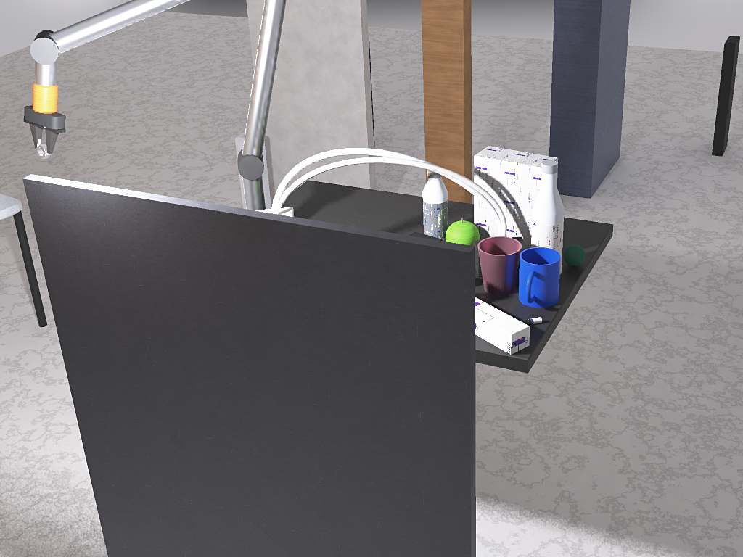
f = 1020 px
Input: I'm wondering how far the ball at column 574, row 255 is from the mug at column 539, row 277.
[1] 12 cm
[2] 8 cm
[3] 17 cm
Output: [3] 17 cm
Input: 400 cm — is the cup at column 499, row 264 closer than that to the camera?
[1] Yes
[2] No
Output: [1] Yes
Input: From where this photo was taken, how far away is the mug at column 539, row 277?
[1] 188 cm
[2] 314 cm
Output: [1] 188 cm
